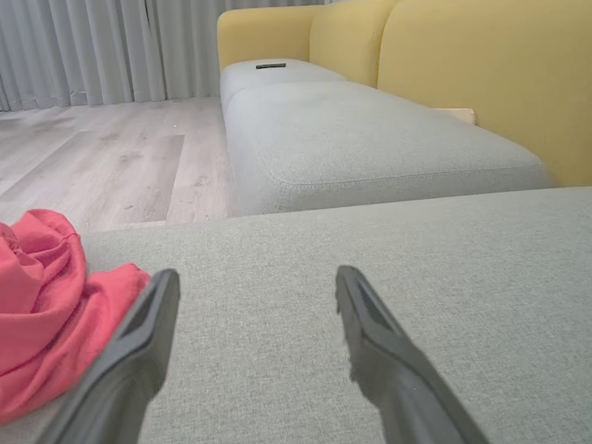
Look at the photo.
Prompt: From this vantage point, how far off is the spot at pixel column 41, row 201? Round it. Say it as you would aloud.
Response: One hundred forty-nine centimetres.

Prompt: Of the spot at pixel column 342, row 38 and the spot at pixel column 465, row 270, is the latter farther from the camera? (Y/N)
Response: N.

Prompt: please estimate depth for the spot at pixel column 161, row 442
Round it. Say it as you would aloud.
Response: Twenty-one centimetres.

Prompt: What's the z-distance of the spot at pixel column 45, row 358 from the camera? Round it. Say it as you would aloud.
Response: Twenty-two centimetres.

Prompt: From the camera, how far is the spot at pixel column 94, row 284? Round it. Say it as you would aloud.
Response: Twenty-nine centimetres.

